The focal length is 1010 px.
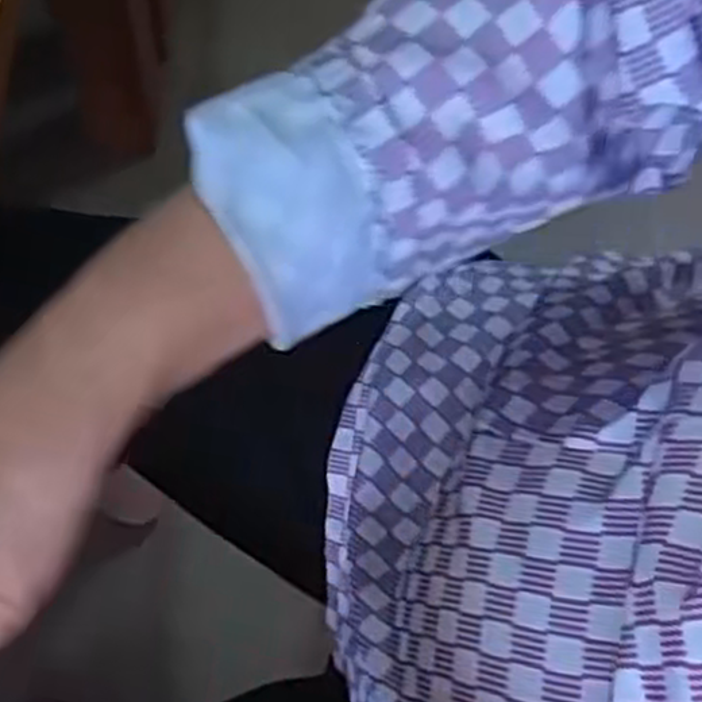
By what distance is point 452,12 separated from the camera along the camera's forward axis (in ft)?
0.964

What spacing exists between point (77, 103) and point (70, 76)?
0.029m

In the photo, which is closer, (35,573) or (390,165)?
(35,573)

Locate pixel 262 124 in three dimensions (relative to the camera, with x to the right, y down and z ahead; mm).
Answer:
(-25, -62, 280)

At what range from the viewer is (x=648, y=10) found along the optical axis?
0.283 metres

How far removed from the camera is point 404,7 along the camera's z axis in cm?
29.8

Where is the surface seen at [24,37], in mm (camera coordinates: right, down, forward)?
(-333, -320, 1000)

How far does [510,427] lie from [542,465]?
22 millimetres

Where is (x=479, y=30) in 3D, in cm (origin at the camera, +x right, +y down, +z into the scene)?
(3.4, -8.9, 29.3)

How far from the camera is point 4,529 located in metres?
0.252

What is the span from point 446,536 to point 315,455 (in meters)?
0.183

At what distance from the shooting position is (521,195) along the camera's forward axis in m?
0.314

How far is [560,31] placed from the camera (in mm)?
294

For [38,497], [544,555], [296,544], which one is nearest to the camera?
[38,497]

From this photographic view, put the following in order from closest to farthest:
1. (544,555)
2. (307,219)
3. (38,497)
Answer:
1. (38,497)
2. (307,219)
3. (544,555)

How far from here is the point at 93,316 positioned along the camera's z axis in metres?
0.262

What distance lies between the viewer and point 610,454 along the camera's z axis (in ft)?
1.078

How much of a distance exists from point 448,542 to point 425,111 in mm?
146

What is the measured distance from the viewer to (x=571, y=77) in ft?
0.971

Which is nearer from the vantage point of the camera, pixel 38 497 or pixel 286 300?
pixel 38 497

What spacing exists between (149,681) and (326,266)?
2.427ft

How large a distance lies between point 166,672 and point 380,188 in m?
0.755

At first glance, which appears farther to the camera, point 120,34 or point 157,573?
point 120,34
